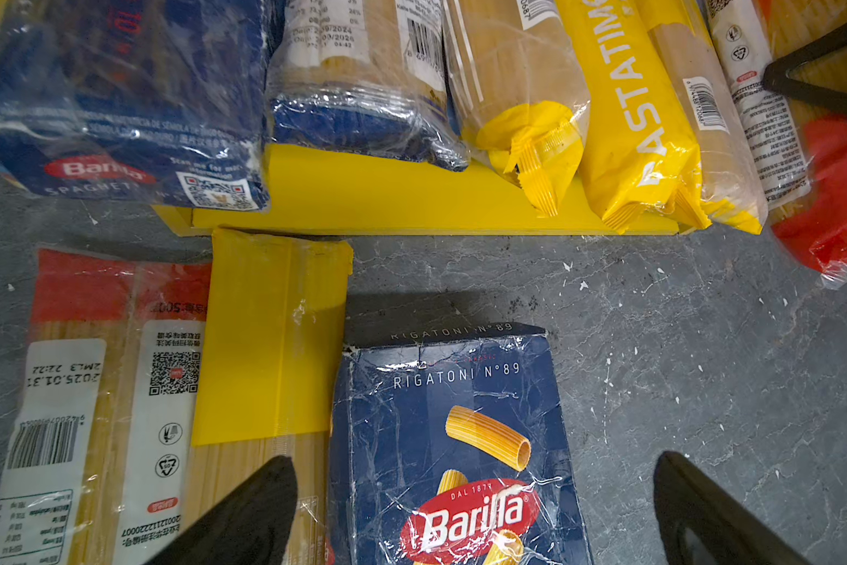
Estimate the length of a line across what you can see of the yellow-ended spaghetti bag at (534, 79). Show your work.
Actual span ~ 5.8 cm
Opposite edges: (454, 97), (582, 70)
Span in pixels = sqrt((582 - 454)**2 + (97 - 70)**2) = 131 px
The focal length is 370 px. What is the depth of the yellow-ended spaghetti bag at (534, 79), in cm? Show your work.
Distance from the camera = focal length * actual span / span in pixels = 370 * 5.8 / 131 = 16.4 cm
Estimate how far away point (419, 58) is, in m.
0.160
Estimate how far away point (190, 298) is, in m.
0.232
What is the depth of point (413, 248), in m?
0.321
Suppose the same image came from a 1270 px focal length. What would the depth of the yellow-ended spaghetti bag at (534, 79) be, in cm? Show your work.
Distance from the camera = focal length * actual span / span in pixels = 1270 * 5.8 / 131 = 56.2 cm
